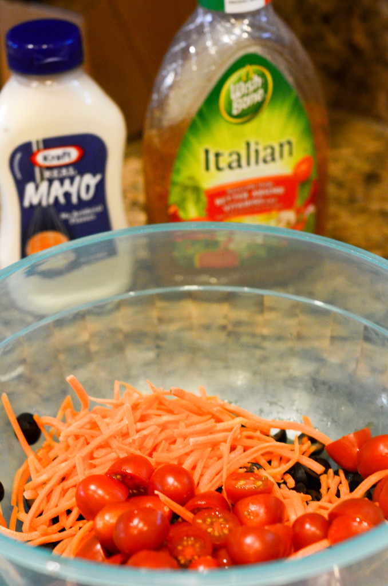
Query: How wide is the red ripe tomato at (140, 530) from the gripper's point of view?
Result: About 23 mm
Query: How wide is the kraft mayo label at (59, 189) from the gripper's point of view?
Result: About 52 mm
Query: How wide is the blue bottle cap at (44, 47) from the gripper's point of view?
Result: About 39 mm
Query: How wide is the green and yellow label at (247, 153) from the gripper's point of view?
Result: About 79 mm
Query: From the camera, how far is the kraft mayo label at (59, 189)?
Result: About 580 mm
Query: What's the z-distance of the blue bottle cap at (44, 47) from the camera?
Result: About 541 mm
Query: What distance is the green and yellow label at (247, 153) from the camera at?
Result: About 605 mm
